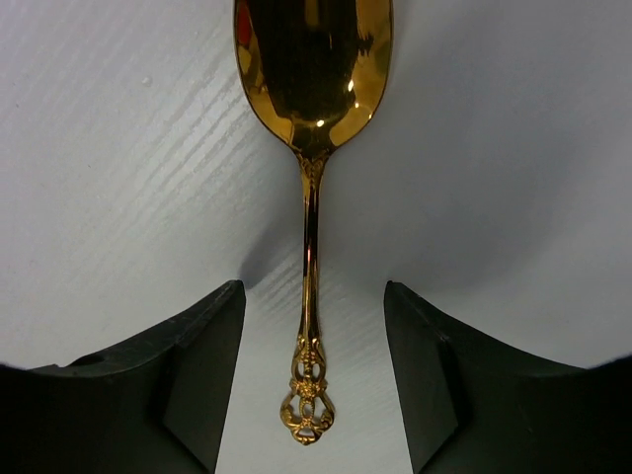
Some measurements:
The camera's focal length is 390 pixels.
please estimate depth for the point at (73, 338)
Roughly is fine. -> ~17 centimeters.
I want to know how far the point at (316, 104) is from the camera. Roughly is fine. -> ~11 centimeters.
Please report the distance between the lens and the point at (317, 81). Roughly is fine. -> ~11 centimeters.
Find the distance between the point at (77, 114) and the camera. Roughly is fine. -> ~13 centimeters.
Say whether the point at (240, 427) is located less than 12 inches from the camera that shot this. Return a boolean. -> True
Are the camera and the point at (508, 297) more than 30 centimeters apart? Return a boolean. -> False
